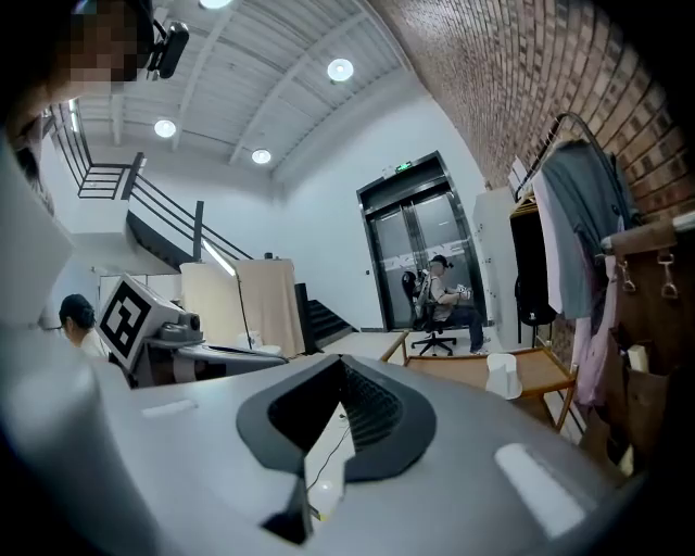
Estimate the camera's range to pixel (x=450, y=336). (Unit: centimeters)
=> 233.5cm
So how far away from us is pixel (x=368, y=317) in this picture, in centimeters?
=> 368.3cm
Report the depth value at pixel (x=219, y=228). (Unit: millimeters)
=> 3766mm
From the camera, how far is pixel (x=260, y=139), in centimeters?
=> 385.2cm
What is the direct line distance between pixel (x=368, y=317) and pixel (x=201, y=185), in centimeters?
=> 577.6cm
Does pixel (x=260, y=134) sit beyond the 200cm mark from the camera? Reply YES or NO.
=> YES
